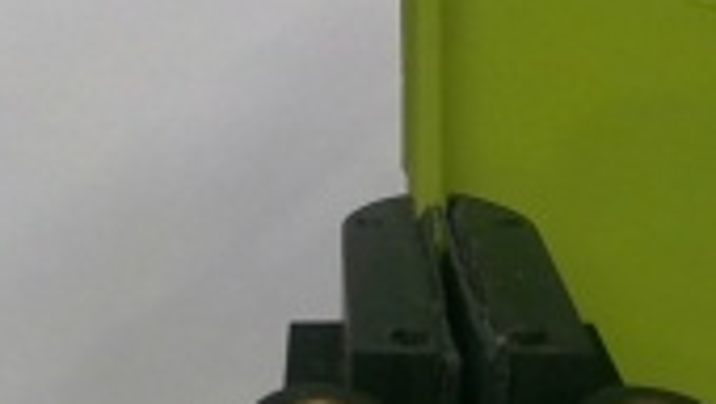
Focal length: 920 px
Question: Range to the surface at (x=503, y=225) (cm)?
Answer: I'd estimate 9.1 centimeters.

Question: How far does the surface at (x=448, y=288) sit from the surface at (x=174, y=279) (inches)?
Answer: About 6.4 inches.

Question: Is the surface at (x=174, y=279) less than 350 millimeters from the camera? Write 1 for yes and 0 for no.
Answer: 1

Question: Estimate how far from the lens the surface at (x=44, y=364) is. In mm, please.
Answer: It's roughly 226 millimeters from the lens.

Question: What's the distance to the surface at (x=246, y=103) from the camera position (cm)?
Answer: 27.7 centimeters.

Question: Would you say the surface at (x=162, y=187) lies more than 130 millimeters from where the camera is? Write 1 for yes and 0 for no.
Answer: 1

